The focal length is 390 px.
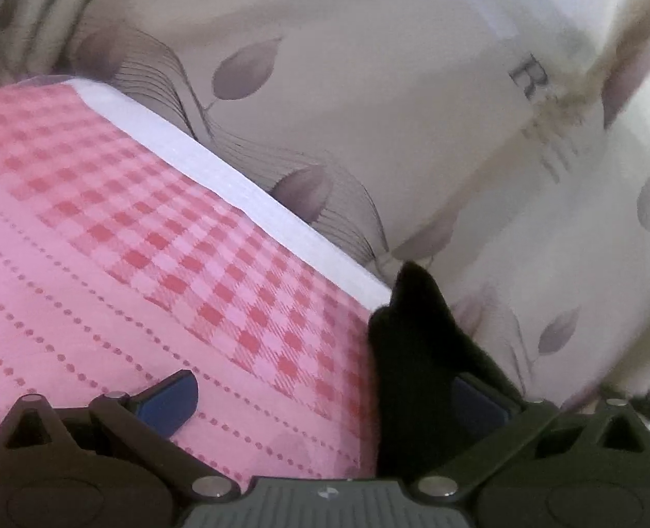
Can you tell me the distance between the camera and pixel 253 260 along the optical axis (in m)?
0.27

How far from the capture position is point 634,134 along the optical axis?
0.33 meters

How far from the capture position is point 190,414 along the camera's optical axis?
127 mm

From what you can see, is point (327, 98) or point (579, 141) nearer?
point (579, 141)

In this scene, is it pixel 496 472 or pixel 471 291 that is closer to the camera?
pixel 496 472

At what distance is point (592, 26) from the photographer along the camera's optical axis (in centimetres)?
28.8

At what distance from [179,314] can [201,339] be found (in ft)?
0.06

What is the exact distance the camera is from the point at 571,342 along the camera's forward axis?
456 mm

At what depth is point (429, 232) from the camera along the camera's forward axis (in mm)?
389

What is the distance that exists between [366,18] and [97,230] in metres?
0.31

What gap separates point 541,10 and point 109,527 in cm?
48.4

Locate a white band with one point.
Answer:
(238, 186)

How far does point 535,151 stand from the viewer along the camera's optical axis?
323 mm

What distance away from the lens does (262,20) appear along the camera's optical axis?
32.5 cm

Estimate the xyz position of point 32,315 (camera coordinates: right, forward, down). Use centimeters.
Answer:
(-11.3, 11.5, 1.8)

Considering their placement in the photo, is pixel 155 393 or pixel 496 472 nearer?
pixel 496 472

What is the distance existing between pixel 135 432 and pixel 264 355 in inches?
5.09

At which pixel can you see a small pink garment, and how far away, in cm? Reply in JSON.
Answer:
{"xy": [88, 269], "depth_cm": 15.6}

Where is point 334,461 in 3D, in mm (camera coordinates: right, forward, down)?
(4, 170, 96)
